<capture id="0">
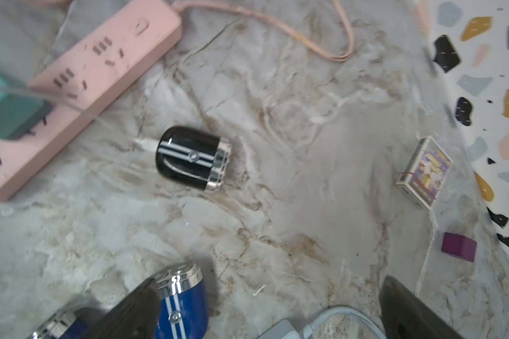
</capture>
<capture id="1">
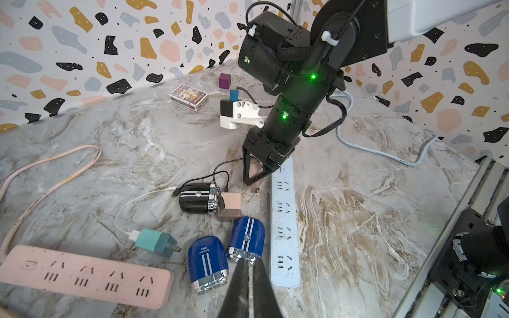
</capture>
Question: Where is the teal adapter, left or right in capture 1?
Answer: left

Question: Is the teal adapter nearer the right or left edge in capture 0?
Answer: left

